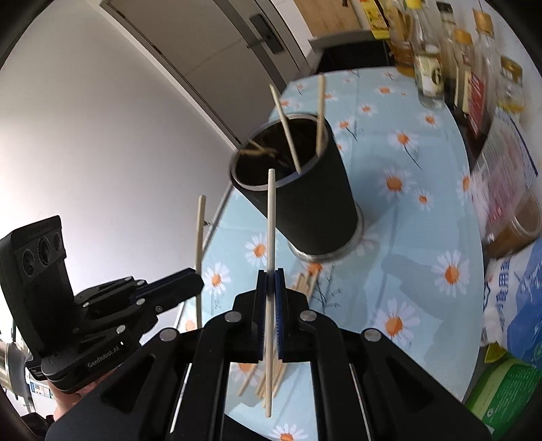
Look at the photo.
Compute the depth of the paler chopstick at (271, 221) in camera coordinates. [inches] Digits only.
5.6

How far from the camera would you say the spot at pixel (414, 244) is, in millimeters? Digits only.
224

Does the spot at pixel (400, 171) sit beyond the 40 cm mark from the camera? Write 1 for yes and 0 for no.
0

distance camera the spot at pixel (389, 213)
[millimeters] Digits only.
262

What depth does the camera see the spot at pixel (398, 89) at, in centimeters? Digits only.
35.9

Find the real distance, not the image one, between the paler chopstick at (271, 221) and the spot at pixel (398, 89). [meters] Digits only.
0.513

